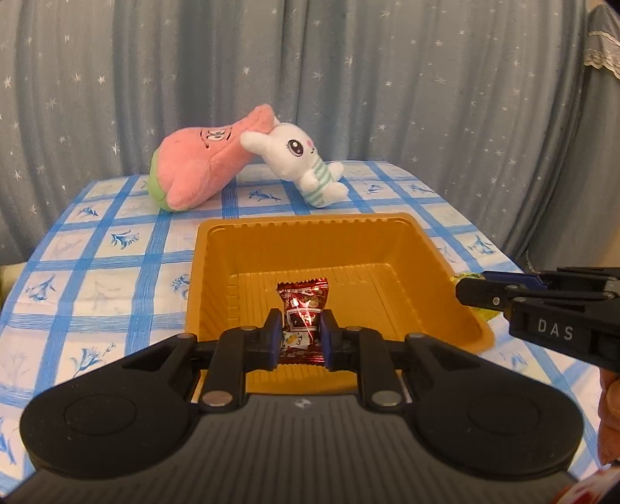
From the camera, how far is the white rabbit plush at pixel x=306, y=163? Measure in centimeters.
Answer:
43.8 centimeters
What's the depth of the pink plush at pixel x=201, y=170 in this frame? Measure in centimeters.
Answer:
40.1 centimeters
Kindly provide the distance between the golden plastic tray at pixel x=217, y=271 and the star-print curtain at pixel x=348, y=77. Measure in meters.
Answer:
0.523 meters
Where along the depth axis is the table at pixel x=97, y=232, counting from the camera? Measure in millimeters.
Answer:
394 millimeters
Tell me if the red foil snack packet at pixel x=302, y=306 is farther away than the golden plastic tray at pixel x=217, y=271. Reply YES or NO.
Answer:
NO
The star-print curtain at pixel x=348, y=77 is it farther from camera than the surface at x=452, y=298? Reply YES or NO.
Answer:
YES
